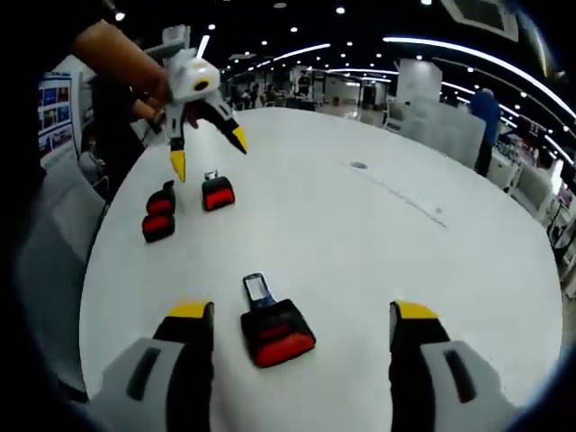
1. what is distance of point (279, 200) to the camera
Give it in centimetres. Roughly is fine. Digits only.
30
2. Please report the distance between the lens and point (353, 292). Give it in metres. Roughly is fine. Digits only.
0.17
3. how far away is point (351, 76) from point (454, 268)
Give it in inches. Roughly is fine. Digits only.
262
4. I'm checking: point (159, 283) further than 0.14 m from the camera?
Yes.
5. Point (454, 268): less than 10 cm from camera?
No.
